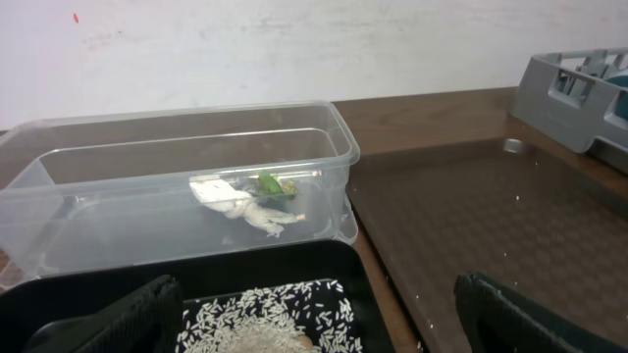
Camera-wise, pixel (55, 308) or pixel (181, 69), which is closer?
A. pixel (55, 308)
B. pixel (181, 69)
A
Which is farther out, pixel (550, 174) or pixel (561, 232)?
A. pixel (550, 174)
B. pixel (561, 232)
A
What's the camera's distance to pixel (425, 309)?
A. 158 millimetres
B. 258 millimetres
C. 420 millimetres
B
Less than 180 millimetres from the camera: is that where pixel (381, 156) is?
A. Yes
B. No
B
